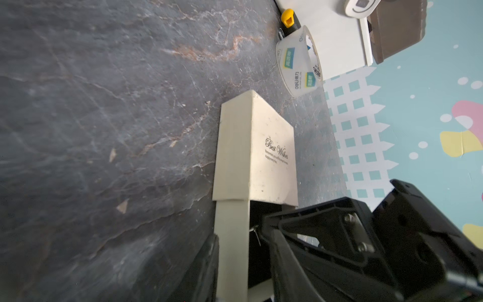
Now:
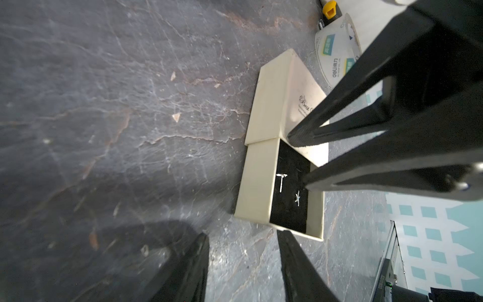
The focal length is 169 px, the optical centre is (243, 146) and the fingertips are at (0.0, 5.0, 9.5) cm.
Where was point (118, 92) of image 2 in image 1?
[27, 212]
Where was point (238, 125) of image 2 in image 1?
[203, 180]
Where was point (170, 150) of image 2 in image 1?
[118, 253]
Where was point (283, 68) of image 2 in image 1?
[248, 112]
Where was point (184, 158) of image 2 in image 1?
[139, 254]
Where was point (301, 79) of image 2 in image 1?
[265, 120]
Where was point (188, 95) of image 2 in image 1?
[137, 171]
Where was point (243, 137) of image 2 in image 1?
[210, 193]
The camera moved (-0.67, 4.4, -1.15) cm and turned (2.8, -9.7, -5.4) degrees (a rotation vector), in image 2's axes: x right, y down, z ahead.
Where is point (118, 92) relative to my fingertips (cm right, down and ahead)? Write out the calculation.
In image 1: (27, 212)
Lens distortion: small
With the camera's turn undone = (27, 212) rotated by (-2.8, 9.7, 5.4) degrees = (83, 193)
Shift in y = 193 - 92 = 101 px
Pixels from centre = 193 - 146 = 47 px
Depth = (focal length × move down - pixels from centre × move ahead) / shift = (169 × 4.4 - 47 × (-1.15)) / 101 = (743.6 - (-54.05)) / 101 = 797.65 / 101 = 7.9 cm
Right of the camera = (x - centre x) × depth / focal length = (118 - 243) × 7.9 / 169 = -5.8 cm
Down from the camera = (y - centre y) × depth / focal length = (92 - 146) × 7.9 / 169 = -2.5 cm
Offset = (right, down, depth) - fingertips = (-5.8, -2.5, 7.9) - (0.0, 5.0, 9.5) = (-5.8, -7.5, -1.6) cm
Would the fingertips close on that exact spot? no
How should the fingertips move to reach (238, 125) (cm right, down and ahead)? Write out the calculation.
In image 1: (203, 180)
Lens distortion: small
With the camera's turn undone = (203, 180) rotated by (-2.8, 9.7, 5.4) degrees = (229, 185)
Shift in y = 185 - 125 = 60 px
Pixels from centre = 185 - 146 = 39 px
Depth = (focal length × move down - pixels from centre × move ahead) / shift = (169 × 4.4 - 39 × (-1.15)) / 60 = (743.6 - (-44.85)) / 60 = 788.45 / 60 = 13.1 cm
Right of the camera = (x - centre x) × depth / focal length = (238 - 243) × 13.1 / 169 = -0.4 cm
Down from the camera = (y - centre y) × depth / focal length = (125 - 146) × 13.1 / 169 = -1.6 cm
Offset = (right, down, depth) - fingertips = (-0.4, -1.6, 13.1) - (0.0, 5.0, 9.5) = (-0.4, -6.6, 3.6) cm
Would the fingertips close on that exact spot? no
